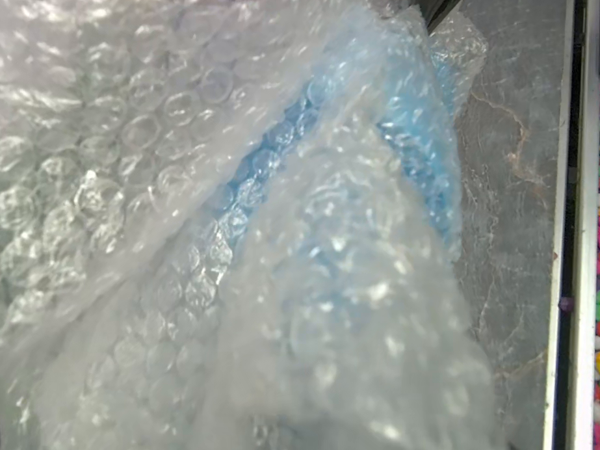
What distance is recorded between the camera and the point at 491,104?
0.451 metres

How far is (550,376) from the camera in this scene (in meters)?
0.364

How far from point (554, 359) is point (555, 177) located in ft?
0.440

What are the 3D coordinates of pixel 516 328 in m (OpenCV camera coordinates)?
(0.150, 0.067, 0.375)

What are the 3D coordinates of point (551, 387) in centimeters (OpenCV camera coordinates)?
(16.4, 10.1, 36.1)

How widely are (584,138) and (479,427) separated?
40.6 centimetres

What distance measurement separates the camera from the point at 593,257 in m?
0.385

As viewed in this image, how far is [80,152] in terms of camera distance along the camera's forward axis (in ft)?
0.315

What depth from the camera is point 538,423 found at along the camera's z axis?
0.350 meters

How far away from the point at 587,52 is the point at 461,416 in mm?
463

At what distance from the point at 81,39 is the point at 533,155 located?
408mm

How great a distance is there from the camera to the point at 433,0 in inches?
8.32

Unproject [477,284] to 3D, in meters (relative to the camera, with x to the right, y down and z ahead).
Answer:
(0.132, 0.040, 0.392)

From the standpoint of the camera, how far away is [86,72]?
94 mm

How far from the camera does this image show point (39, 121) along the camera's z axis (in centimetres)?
9.1

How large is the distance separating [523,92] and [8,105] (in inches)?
17.90

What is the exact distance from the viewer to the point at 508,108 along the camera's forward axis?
0.445m

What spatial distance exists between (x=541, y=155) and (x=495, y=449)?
38.5 cm
